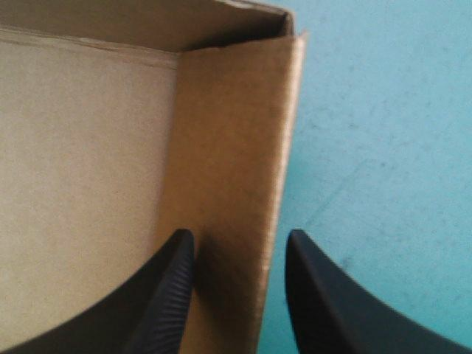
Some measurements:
Q1. The box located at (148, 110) sideways from the fingers: how far?
A1. Left: 0.045 metres.

Q2. In gripper-forward terms, how far away is the box from the tips?
A2. Approximately 0.077 metres.

